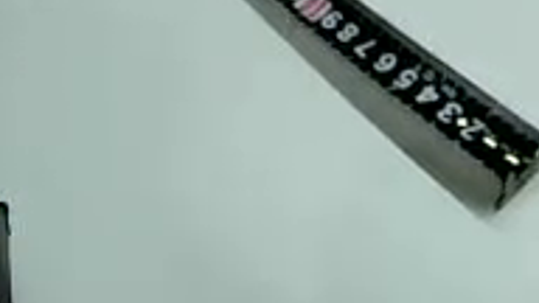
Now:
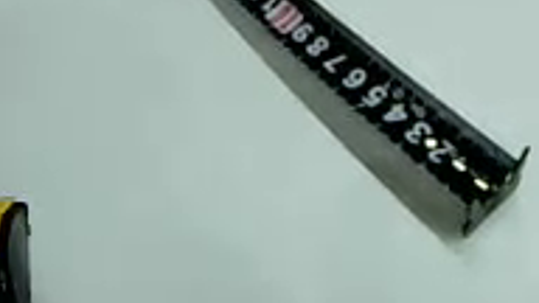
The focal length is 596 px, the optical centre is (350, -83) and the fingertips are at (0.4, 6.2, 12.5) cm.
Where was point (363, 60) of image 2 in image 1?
[393, 45]
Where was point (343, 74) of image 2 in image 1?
[374, 58]
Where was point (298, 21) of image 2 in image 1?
[327, 9]
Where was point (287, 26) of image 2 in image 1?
[316, 14]
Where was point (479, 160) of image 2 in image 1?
[509, 137]
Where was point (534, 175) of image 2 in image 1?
out of view
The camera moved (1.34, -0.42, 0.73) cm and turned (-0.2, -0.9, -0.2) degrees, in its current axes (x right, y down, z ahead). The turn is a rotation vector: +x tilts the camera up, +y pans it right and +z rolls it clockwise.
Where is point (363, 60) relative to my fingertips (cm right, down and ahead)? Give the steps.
Match in image 1: (393, 45)
Lens distortion: small
Corrected for the turn = (393, 45) rotated by (0.2, 0.9, 0.2) degrees = (402, 43)
Shift in x = 402 - 363 = 39 px
Pixels from centre = 402 - 350 = 52 px
Depth = (focal length * move right - pixels from centre * move ahead) / shift = (596 * 1.34 - 52 * 0.73) / 39 = (798.64 - 37.96) / 39 = 760.68 / 39 = 19.5 cm
Right of the camera = (x - centre x) * depth / focal length = (363 - 350) * 19.5 / 596 = 0.4 cm
Down from the camera = (y - centre y) * depth / focal length = (60 - (-83)) * 19.5 / 596 = 4.7 cm
Offset = (right, down, depth) - fingertips = (0.4, 4.7, 19.5) - (0.4, 6.2, 12.5) = (0.0, -1.5, 7.0) cm
Between the fingers? no
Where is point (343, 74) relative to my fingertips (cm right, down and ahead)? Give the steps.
Match in image 1: (374, 58)
Lens distortion: small
Corrected for the turn = (374, 58) rotated by (0.2, 0.9, 0.2) degrees = (383, 56)
Shift in x = 383 - 343 = 40 px
Pixels from centre = 383 - 350 = 33 px
Depth = (focal length * move right - pixels from centre * move ahead) / shift = (596 * 1.34 - 33 * 0.73) / 40 = (798.64 - 24.09) / 40 = 774.55 / 40 = 19.4 cm
Right of the camera = (x - centre x) * depth / focal length = (343 - 350) * 19.4 / 596 = -0.2 cm
Down from the camera = (y - centre y) * depth / focal length = (74 - (-83)) * 19.4 / 596 = 5.1 cm
Offset = (right, down, depth) - fingertips = (-0.2, 5.1, 19.4) - (0.4, 6.2, 12.5) = (-0.6, -1.1, 6.9) cm
Between the fingers? no
